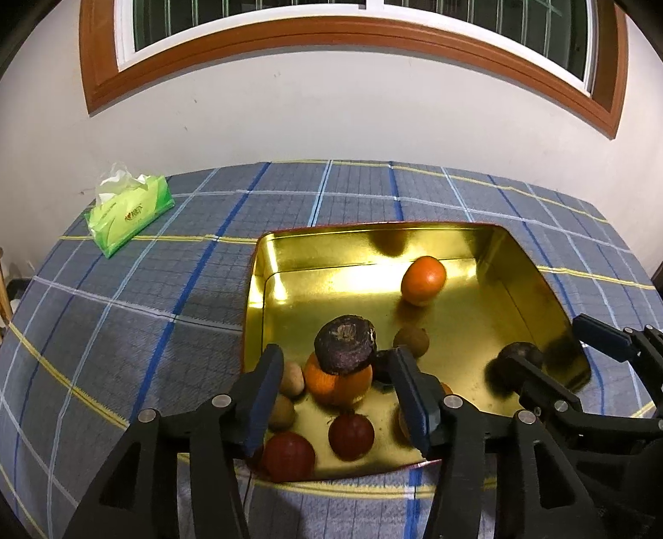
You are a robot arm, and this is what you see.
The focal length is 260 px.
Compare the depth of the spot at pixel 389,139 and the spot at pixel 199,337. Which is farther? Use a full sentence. Of the spot at pixel 389,139 and the spot at pixel 199,337, the more remote from the camera is the spot at pixel 389,139.
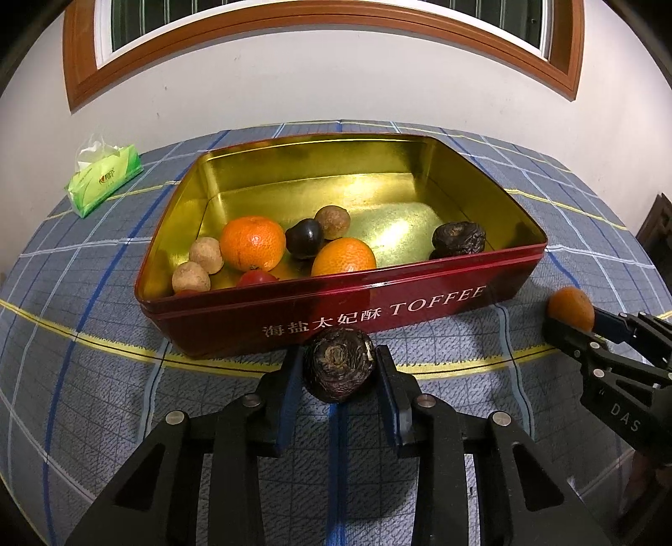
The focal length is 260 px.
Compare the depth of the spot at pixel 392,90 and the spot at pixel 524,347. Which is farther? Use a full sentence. Of the spot at pixel 392,90 and the spot at pixel 524,347, the more remote from the camera is the spot at pixel 392,90.
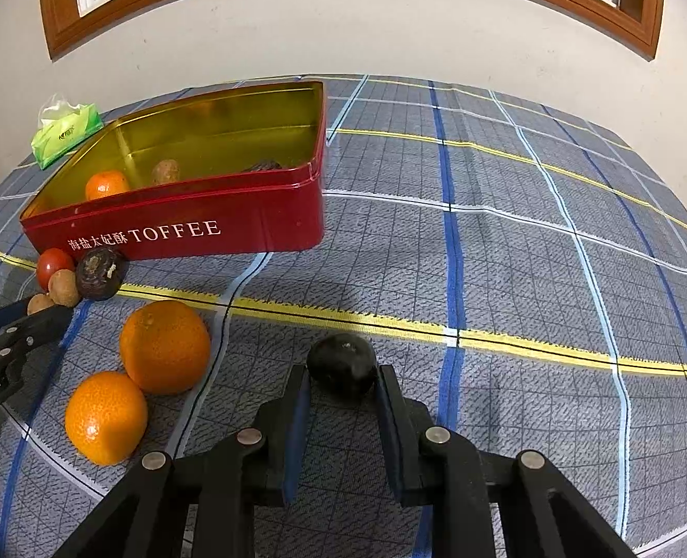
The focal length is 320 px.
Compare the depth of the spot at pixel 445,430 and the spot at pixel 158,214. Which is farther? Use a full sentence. Of the spot at pixel 445,430 and the spot at pixel 158,214, the more remote from the camera is the spot at pixel 158,214.
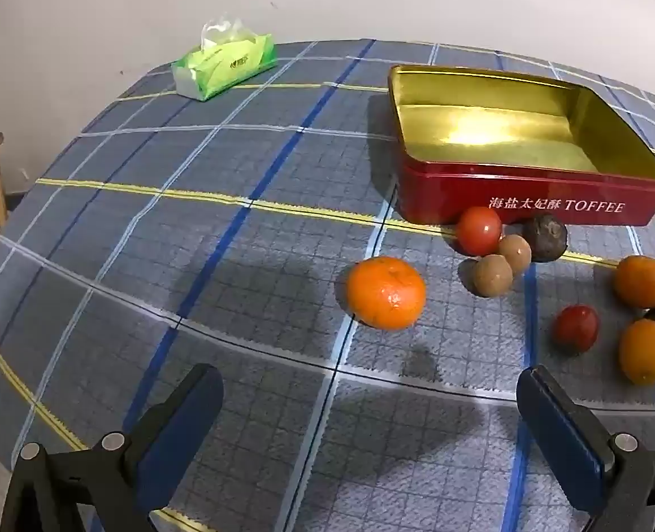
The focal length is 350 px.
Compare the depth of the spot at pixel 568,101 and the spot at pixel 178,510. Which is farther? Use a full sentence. Of the spot at pixel 568,101 and the spot at pixel 178,510, the more remote from the camera is the spot at pixel 568,101.
